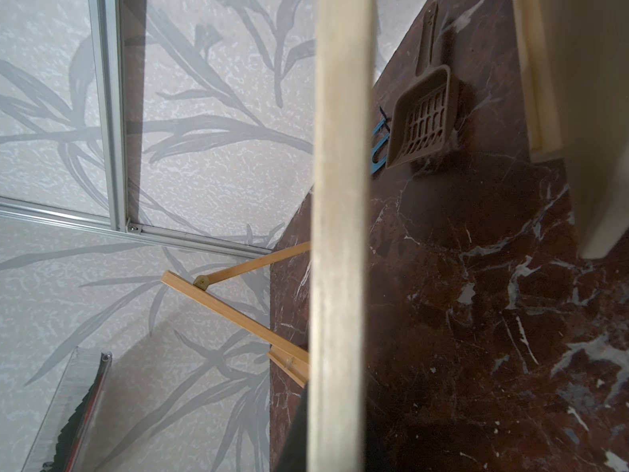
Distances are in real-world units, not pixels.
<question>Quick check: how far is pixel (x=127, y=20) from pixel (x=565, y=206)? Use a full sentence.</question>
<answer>Pixel (x=565, y=206) lies at a distance from pixel (x=127, y=20) of about 22.4 inches.</answer>
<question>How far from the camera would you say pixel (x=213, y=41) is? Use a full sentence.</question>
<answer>From the viewpoint of this photo, pixel (x=213, y=41) is 17.1 inches away.</answer>
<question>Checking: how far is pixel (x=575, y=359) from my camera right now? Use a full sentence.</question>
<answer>Relative to the camera, pixel (x=575, y=359) sits at a depth of 6.5 inches.</answer>
